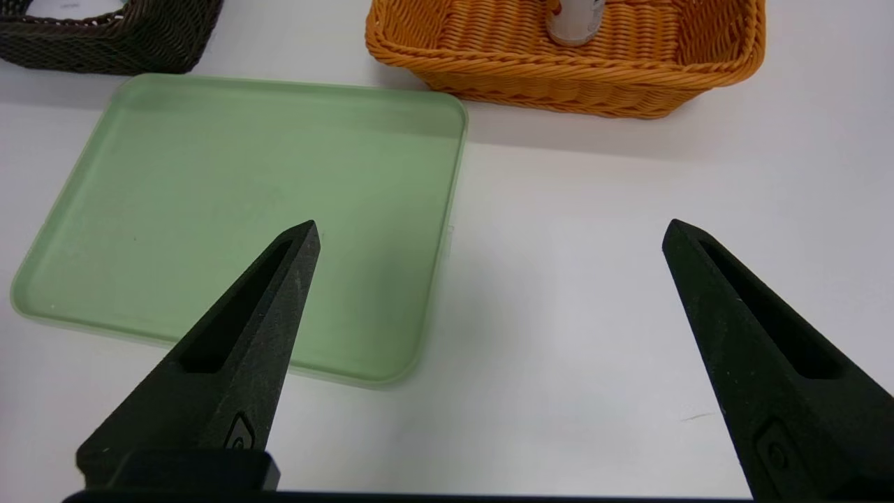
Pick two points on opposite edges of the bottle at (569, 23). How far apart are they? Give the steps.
Physical size ~ 4.8 cm
Edges: (546, 23), (600, 23)
Size in pixels = 600 - 546 = 54 px
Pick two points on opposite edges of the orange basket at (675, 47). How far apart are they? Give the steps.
Physical size ~ 27.9 cm
Edges: (376, 59), (762, 59)
Size in pixels = 762 - 376 = 386 px
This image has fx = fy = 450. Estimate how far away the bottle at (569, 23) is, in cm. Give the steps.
Distance from the camera = focal length * physical size / size in pixels = 450 * 4.8 / 54 = 40.0 cm
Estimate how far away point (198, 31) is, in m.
0.487
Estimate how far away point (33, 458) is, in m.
0.355
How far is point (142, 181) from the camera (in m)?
0.443
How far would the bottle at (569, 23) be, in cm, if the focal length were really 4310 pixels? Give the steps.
Distance from the camera = focal length * physical size / size in pixels = 4310 * 4.8 / 54 = 383.1 cm
